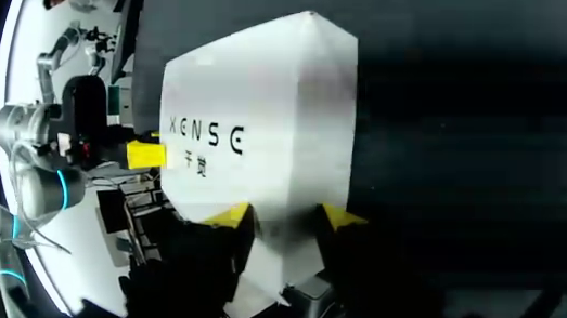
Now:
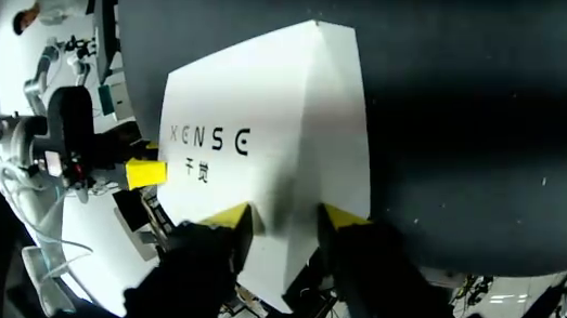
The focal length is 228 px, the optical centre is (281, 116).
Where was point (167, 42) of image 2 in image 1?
[175, 36]
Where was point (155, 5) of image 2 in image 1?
[173, 2]
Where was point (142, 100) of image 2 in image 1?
[142, 96]
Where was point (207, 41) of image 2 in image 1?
[209, 32]
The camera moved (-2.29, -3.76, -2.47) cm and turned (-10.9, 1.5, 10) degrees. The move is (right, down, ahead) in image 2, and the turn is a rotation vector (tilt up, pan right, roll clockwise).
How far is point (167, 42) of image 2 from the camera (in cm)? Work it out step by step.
Same point in image 1: (175, 36)
Lens distortion: too large to triangulate
Estimated depth ~ 31.2 cm
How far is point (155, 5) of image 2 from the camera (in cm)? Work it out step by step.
Same point in image 1: (173, 2)
Lens distortion: too large to triangulate
Estimated depth ~ 32.1 cm
